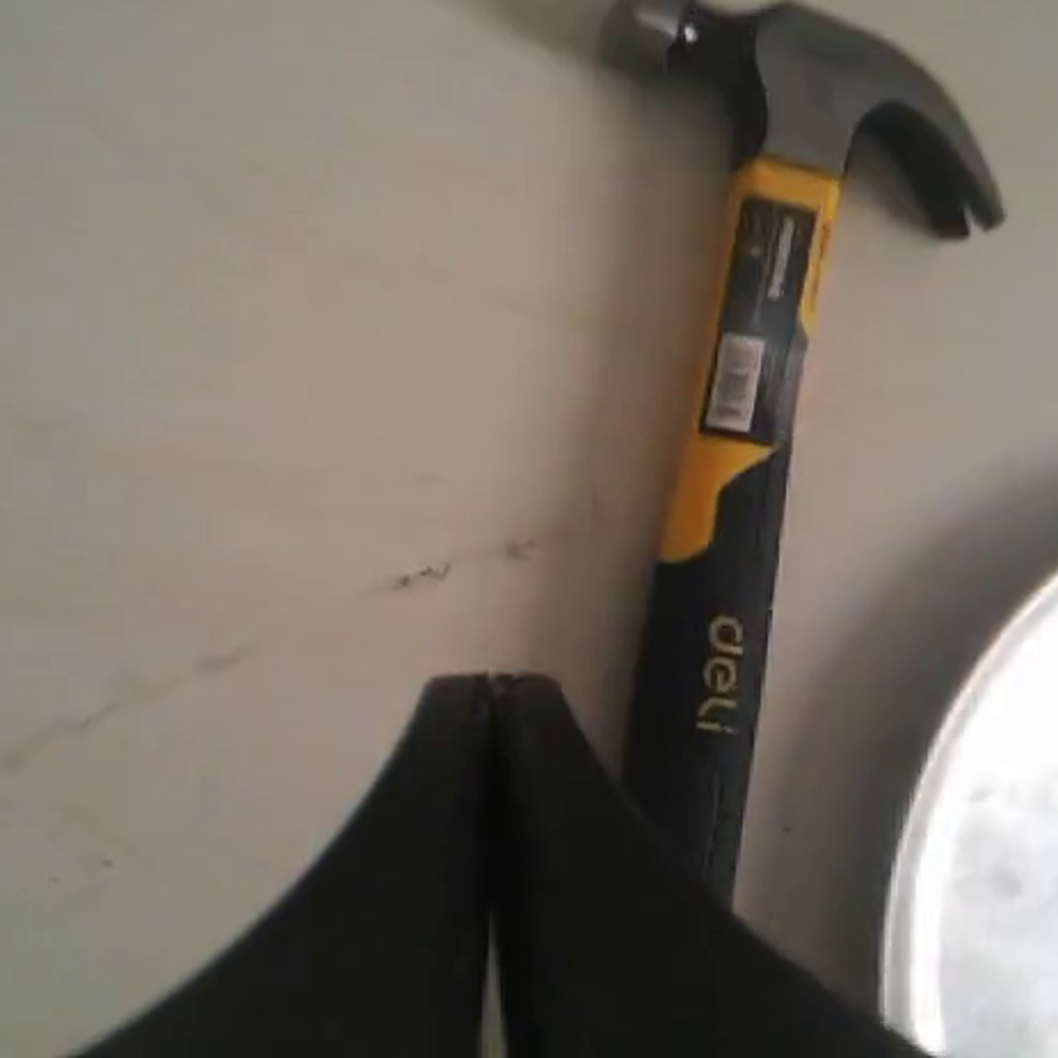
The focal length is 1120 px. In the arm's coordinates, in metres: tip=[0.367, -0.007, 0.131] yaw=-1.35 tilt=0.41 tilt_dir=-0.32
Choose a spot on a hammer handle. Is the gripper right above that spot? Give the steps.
Hammer handle: pixel (704, 640)
Where the gripper would land: (354, 587)
Error right in the image: about 0.077 m
Error up in the image: about -0.010 m
Image right, in the arm's axes = (cos(yaw), sin(yaw)) = (cos(-1.35), sin(-1.35)) = (0.219, -0.976)
Image up, in the arm's axes = (-sin(yaw), cos(yaw)) = (0.976, 0.219)
Move = error right * image right + error up * image up = 0.077 * (0.219, -0.976) + (-0.010) * (0.976, 0.219) = (0.007, -0.077) m
Goal = tip + move = (0.367, -0.007) + (0.007, -0.077) = (0.374, -0.084) m
Distance to move = sqrt(0.007^2 + (-0.077)^2) = 0.077 m
Lined up (within 0.02 m)? 0.077 >= 0.02, so no
